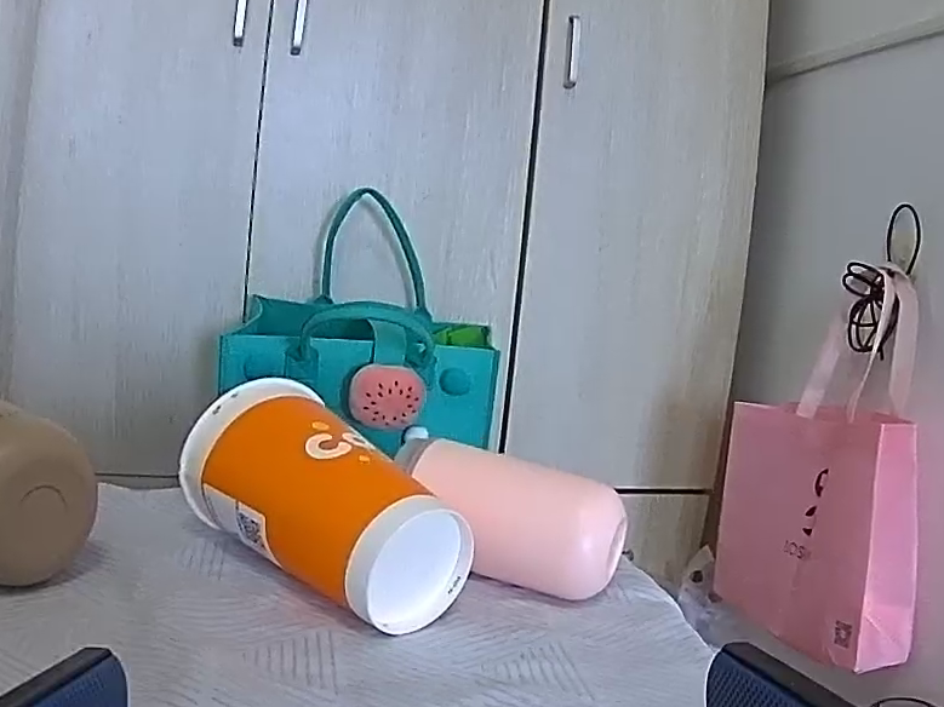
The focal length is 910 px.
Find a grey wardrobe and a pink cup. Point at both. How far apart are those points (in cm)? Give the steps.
Grey wardrobe: at (379, 68), depth ≈ 106.9 cm
Pink cup: at (519, 506), depth ≈ 43.4 cm
Offset across the image ≈ 51.9 cm
Depth offset = 106.9 − 43.4 = 63.5 cm
Distance = √(offset across the image² + depth offset²) = √(51.9² + 63.5²) = 82.0 cm
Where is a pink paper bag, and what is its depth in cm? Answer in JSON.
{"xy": [822, 534], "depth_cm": 92.2}
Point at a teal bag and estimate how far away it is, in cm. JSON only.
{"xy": [361, 365], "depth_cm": 94.8}
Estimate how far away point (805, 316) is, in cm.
113.7
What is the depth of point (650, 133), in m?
1.17
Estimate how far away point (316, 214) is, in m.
1.10
